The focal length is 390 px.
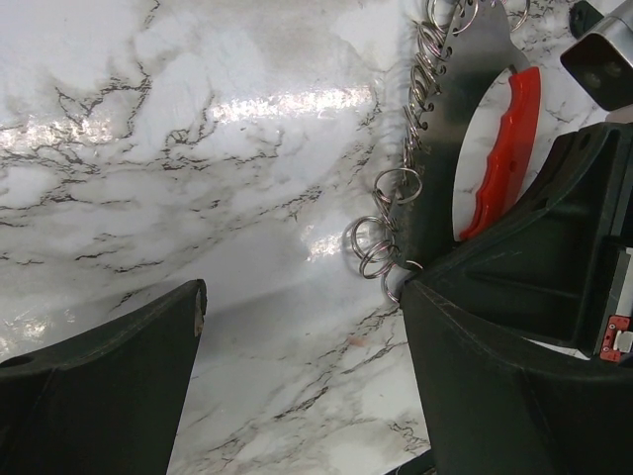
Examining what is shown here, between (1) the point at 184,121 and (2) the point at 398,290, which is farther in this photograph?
(2) the point at 398,290

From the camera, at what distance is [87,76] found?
134mm

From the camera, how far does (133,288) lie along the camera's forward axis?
151 millimetres

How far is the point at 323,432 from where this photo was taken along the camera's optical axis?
0.203 m

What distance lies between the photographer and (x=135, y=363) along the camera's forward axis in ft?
0.311

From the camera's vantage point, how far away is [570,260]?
0.175 m

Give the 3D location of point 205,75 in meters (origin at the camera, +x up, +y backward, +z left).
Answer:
(0.065, -0.151, 0.045)

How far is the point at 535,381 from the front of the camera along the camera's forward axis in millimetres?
61

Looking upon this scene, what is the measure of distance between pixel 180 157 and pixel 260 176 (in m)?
0.033

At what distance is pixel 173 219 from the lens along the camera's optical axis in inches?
6.05

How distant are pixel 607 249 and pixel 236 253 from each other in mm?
158

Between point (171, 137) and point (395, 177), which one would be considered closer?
point (171, 137)

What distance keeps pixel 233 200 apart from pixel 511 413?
5.03 inches

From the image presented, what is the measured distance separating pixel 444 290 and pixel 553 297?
4.8 cm

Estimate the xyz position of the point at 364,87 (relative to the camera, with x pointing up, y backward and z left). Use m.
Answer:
(0.073, -0.182, -0.021)

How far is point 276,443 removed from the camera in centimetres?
19.1

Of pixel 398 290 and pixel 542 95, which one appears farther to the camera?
pixel 542 95
